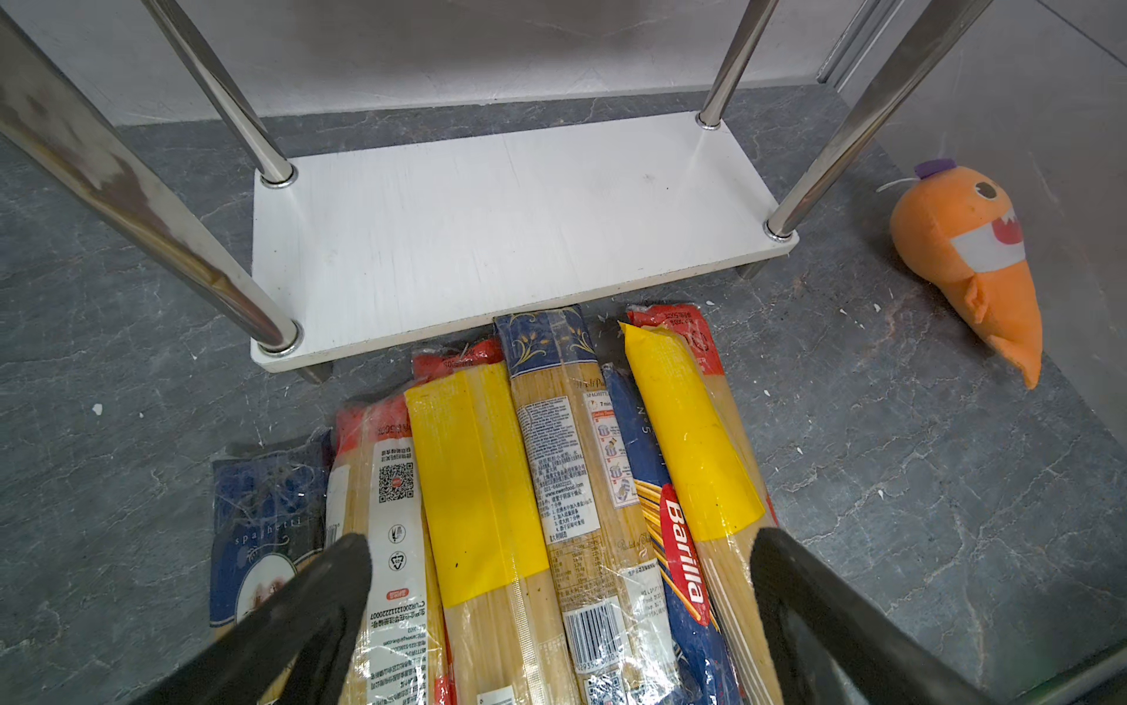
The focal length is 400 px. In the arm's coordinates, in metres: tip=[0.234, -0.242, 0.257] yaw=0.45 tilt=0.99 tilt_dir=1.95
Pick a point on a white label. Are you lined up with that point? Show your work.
White label: at (565, 500)
Where the gripper would land if it went straight down: (526, 571)
Gap right in the image ≈ 0.025 m
Gap up in the image ≈ 0.038 m
Image right, in the arm's axes = (cos(yaw), sin(yaw)) = (cos(0.45), sin(0.45)) = (0.900, 0.435)
Image up, in the arm's axes = (-sin(yaw), cos(yaw)) = (-0.435, 0.900)
Move = gap right × image right + gap up × image up = 0.025 × (0.900, 0.435) + 0.038 × (-0.435, 0.900) = (0.006, 0.045) m
New position = tip + move = (0.234, -0.242) + (0.006, 0.045) = (0.240, -0.197) m
Length of the move = √(0.006² + 0.045²) = 0.045 m
Lined up (within 0.02 m)? 0.045 ≥ 0.02, so no
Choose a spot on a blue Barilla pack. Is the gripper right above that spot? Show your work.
Blue Barilla pack: at (694, 627)
Where the gripper would land if it went straight down: (526, 571)
Gap right in the image ≈ 0.111 m
Gap up in the image ≈ -0.030 m
Image right, in the arm's axes = (cos(yaw), sin(yaw)) = (cos(0.45), sin(0.45)) = (0.900, 0.435)
Image up, in the arm's axes = (-sin(yaw), cos(yaw)) = (-0.435, 0.900)
Move = gap right × image right + gap up × image up = 0.111 × (0.900, 0.435) + (-0.030) × (-0.435, 0.900) = (0.113, 0.021) m
New position = tip + move = (0.234, -0.242) + (0.113, 0.021) = (0.347, -0.221) m
Length of the move = √(0.113² + 0.021²) = 0.115 m
Lined up (within 0.02 m)? 0.115 ≥ 0.02, so no
